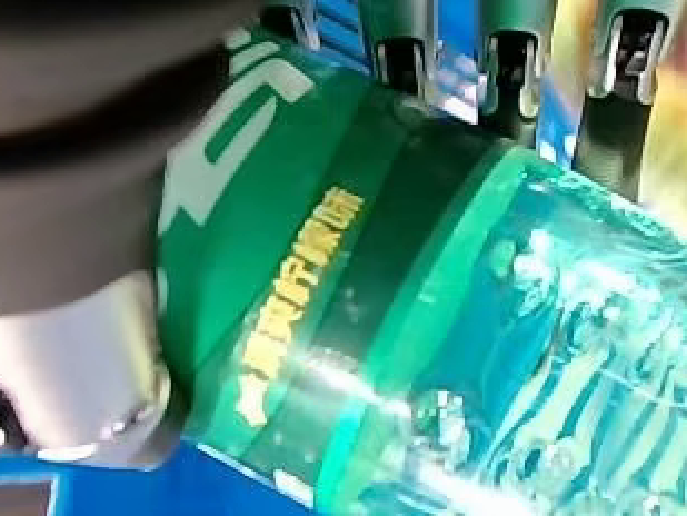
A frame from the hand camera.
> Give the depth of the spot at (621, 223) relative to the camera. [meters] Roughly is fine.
About 0.10 m from the camera.
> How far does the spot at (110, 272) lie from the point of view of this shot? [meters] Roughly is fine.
0.07 m, roughly.
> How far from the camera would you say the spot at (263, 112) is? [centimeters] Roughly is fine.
10 cm or so.
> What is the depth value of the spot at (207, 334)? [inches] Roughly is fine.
4 in from the camera.
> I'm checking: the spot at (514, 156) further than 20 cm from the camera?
No.
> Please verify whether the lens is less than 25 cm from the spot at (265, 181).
Yes.
